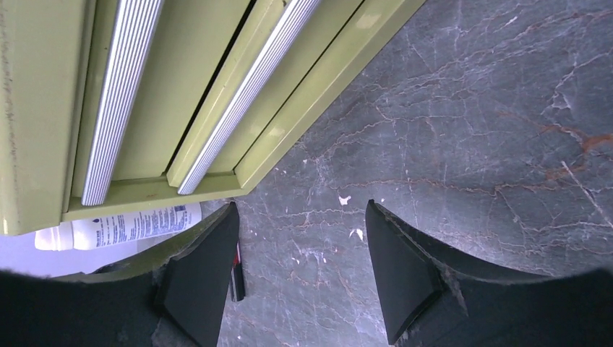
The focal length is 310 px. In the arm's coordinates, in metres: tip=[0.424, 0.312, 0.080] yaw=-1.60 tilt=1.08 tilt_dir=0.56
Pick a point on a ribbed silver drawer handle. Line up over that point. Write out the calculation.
Ribbed silver drawer handle: at (136, 16)
Going straight down, the gripper lands at: (379, 196)
Gap right in the picture ≈ -0.014 m
Gap up in the picture ≈ 0.075 m
Picture right, in the arm's axes = (cos(yaw), sin(yaw)) = (cos(-1.60), sin(-1.60)) = (-0.029, -1.000)
Picture up, in the arm's axes = (-sin(yaw), cos(yaw)) = (1.000, -0.029)
Move = gap right × picture right + gap up × picture up = -0.014 × (-0.029, -1.000) + 0.075 × (1.000, -0.029) = (0.075, 0.012) m
Target = tip + move = (0.424, 0.312) + (0.075, 0.012) = (0.499, 0.324) m
Distance to move = √(0.075² + 0.012²) = 0.076 m
Lined up before moving (within 0.02 m)? 0.076 ≥ 0.02, so no
